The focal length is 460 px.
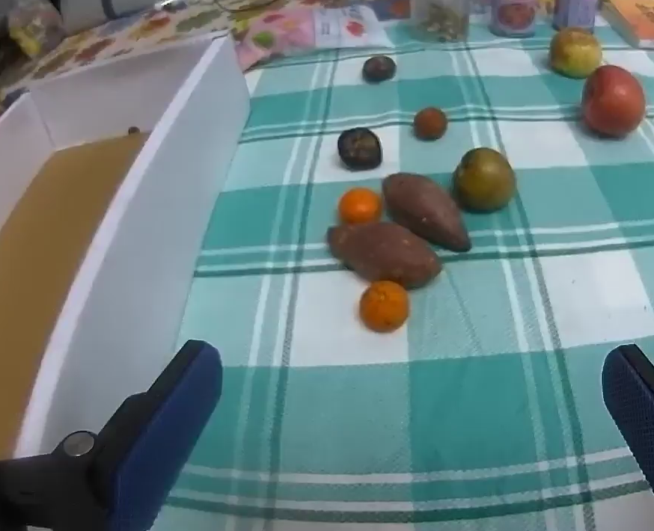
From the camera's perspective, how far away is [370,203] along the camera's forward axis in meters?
0.35

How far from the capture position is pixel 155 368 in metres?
0.29

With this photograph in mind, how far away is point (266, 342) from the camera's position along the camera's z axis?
311 mm

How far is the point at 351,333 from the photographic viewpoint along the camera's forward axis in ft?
0.99

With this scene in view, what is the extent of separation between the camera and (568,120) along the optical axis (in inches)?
15.77

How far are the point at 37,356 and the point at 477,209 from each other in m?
0.39

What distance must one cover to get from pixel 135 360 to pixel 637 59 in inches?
25.43

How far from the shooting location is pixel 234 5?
1.07m

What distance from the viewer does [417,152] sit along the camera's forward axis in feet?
1.34

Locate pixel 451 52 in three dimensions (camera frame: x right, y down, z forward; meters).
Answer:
(0.154, -0.272, 0.531)

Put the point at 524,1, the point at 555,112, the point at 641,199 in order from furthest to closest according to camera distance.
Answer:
the point at 524,1, the point at 555,112, the point at 641,199

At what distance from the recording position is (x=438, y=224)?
31.9 centimetres

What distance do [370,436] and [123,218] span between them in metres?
0.20

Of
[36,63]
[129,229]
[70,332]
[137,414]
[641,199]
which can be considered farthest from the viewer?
[36,63]

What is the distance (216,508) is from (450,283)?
212 mm

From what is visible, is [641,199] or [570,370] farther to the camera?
[641,199]

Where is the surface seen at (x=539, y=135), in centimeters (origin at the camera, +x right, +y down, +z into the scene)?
(20.0, -12.2, 39.3)

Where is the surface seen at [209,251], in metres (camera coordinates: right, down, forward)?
(-0.099, -0.010, 0.378)

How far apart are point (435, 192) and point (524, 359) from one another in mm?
136

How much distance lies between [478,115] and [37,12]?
5.098 feet

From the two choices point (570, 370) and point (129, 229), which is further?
point (129, 229)

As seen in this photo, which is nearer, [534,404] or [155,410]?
[155,410]

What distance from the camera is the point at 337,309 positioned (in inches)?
12.44
